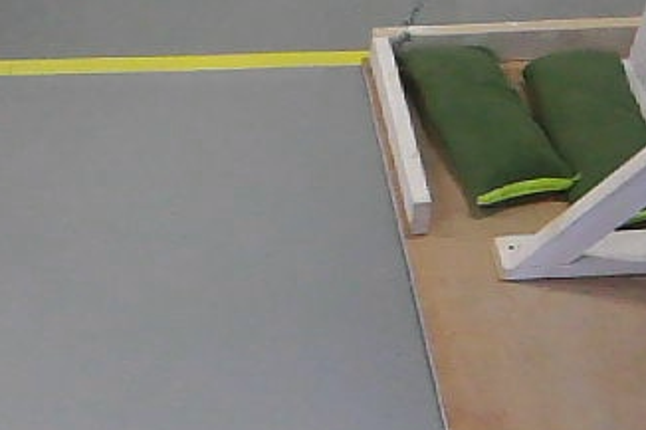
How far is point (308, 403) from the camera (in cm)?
156.6
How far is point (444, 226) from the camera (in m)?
1.790
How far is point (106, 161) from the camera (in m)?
1.964
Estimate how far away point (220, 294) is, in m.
1.726
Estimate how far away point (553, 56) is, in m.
2.067
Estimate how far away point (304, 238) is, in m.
1.808
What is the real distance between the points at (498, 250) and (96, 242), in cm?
72.6
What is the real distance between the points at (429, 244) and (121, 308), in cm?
56.3
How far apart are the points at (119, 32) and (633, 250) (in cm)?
120.8
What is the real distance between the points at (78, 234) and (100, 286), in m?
0.128
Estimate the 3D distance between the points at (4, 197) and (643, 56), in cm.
132.2
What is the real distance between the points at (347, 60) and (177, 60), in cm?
37.7
